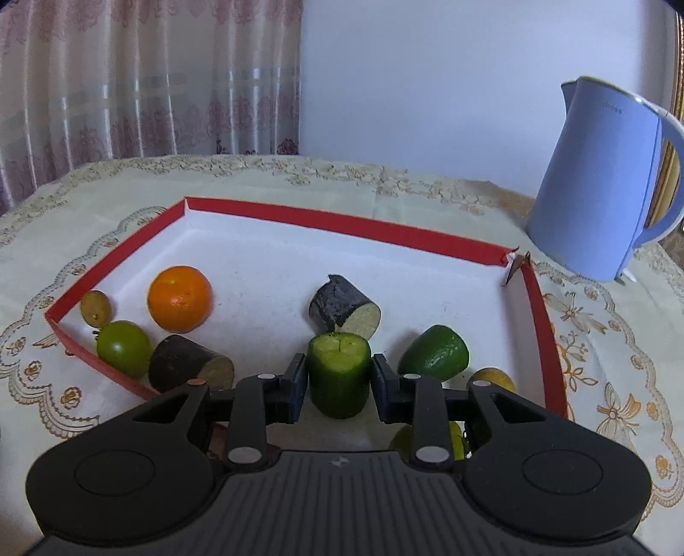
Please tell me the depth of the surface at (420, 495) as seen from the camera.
4.5 cm from the camera.
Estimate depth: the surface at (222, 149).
I'd say 98.8 cm.
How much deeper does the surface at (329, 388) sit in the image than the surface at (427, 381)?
Around 3.7 cm, I think.
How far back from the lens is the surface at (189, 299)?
The depth is 17.6 cm.
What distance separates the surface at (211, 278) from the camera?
Estimated at 23.4 cm.
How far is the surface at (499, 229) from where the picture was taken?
Maybe 34.9 cm.
